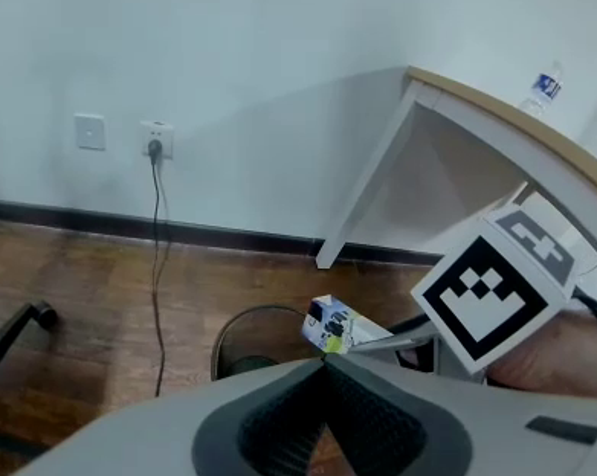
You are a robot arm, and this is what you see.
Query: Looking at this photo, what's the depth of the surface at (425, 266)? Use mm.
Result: Approximately 1155 millimeters
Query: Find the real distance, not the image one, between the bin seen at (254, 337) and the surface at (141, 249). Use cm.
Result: Approximately 47.2 centimeters
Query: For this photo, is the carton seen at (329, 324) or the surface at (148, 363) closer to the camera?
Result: The carton seen at (329, 324)
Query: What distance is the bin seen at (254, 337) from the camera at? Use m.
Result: Approximately 0.617 meters
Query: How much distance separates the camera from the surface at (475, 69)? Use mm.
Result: Approximately 468 millimeters
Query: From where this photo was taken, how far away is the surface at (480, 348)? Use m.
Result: Approximately 0.096 meters
